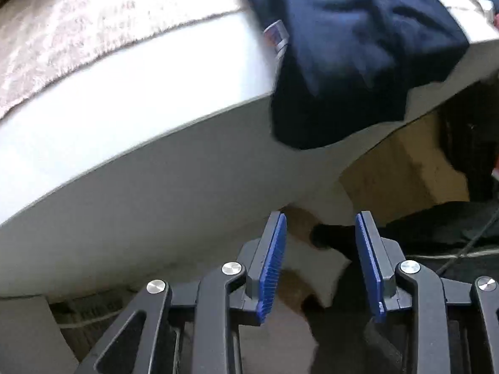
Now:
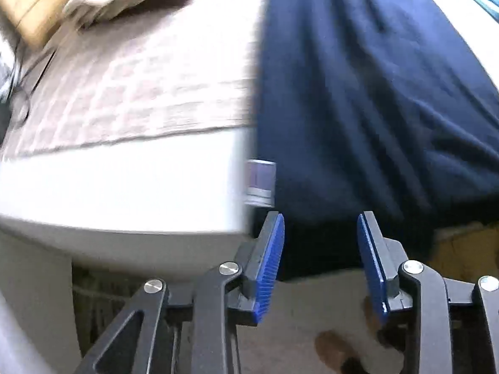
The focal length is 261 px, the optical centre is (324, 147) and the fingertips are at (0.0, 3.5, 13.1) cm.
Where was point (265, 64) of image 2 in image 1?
out of view
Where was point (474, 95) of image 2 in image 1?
out of view
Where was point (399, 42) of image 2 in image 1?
out of view
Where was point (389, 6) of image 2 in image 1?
out of view
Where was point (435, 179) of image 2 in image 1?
[406, 34]
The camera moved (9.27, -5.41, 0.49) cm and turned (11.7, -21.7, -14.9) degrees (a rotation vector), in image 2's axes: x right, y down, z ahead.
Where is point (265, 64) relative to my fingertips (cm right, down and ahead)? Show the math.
Match in image 1: out of view, so can't triangulate
Estimated depth ≈ 21.9 cm
Right of the camera ≈ -5.2 cm
Down from the camera ≈ -7.4 cm
Offset = (right, down, depth) - fingertips = (-5.2, -7.4, 21.9) - (0.0, 3.5, 13.1) = (-5.2, -10.9, 8.8) cm
Between the fingers? no
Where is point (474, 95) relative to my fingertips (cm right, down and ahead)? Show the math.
Match in image 1: out of view, so can't triangulate
Estimated depth ≈ 22.5 cm
Right of the camera ≈ 15.0 cm
Down from the camera ≈ -5.2 cm
Offset = (right, down, depth) - fingertips = (15.0, -5.2, 22.5) - (0.0, 3.5, 13.1) = (15.0, -8.7, 9.4) cm
Between the fingers? no
